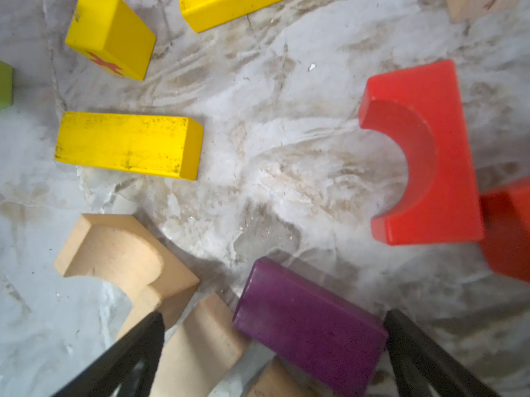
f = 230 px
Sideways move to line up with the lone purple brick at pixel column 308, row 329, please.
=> Right: 1.3 cm.
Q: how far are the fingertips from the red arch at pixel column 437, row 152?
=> ~8.5 cm.
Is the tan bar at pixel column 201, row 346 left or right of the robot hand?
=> Left.
